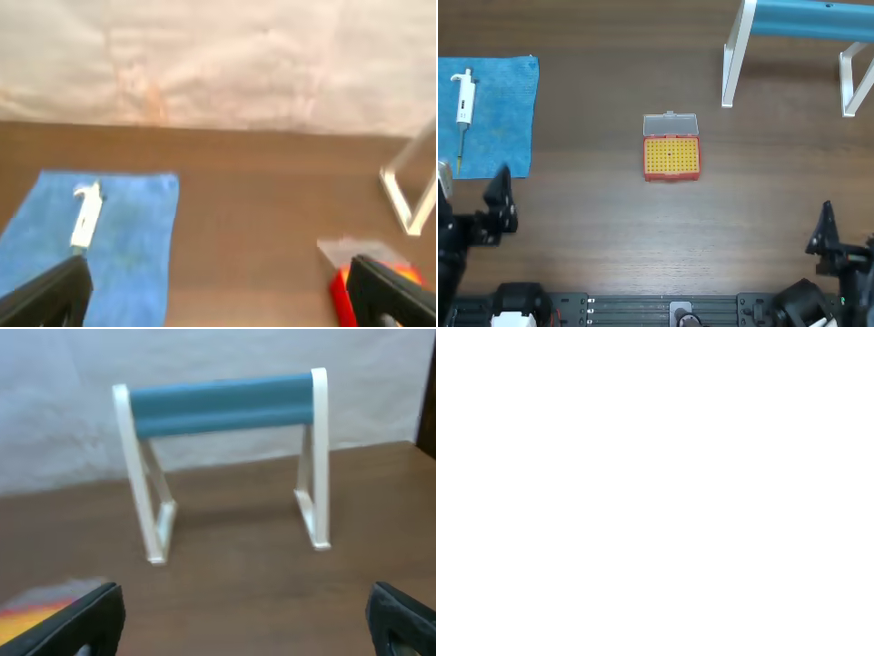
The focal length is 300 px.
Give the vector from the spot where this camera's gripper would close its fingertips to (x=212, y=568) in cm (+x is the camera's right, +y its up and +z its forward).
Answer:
(-1.8, -9.5, 40.0)

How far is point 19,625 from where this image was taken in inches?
15.39

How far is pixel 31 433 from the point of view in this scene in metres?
0.695

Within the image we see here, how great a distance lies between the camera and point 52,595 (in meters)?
0.492

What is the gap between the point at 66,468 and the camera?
746 mm

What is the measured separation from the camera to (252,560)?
49.9 cm

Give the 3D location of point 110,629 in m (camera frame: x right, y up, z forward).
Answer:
(-0.034, -0.043, 0.096)

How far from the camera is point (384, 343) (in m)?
0.641

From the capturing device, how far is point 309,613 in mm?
408

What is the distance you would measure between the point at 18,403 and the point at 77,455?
5.89 inches

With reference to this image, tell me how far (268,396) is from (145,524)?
264mm

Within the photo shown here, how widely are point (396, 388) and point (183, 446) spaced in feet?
1.791

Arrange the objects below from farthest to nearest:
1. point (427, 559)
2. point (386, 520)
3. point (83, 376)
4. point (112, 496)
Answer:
1. point (112, 496)
2. point (83, 376)
3. point (386, 520)
4. point (427, 559)

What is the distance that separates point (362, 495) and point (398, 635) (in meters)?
0.592

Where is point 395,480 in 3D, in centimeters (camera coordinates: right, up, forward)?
(39.6, 2.7, 62.9)

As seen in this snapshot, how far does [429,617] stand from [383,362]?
2.505ft

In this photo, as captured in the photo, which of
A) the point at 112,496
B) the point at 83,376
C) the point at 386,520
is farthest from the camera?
the point at 112,496

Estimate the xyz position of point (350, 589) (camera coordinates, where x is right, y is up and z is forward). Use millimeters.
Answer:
(199, -146, 429)

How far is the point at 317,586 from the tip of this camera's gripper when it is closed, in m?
0.388

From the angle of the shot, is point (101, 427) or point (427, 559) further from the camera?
point (101, 427)

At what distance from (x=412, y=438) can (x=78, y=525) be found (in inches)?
33.94

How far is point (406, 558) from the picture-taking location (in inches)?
18.07

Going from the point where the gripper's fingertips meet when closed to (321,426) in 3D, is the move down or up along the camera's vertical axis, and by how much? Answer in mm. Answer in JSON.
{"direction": "up", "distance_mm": 125}

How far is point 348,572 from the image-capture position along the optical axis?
1.490 feet

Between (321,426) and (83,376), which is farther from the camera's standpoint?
(83,376)

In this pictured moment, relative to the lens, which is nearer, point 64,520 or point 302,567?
point 302,567

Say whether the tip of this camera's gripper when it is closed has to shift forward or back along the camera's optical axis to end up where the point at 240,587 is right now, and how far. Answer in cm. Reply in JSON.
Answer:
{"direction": "forward", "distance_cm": 36.1}
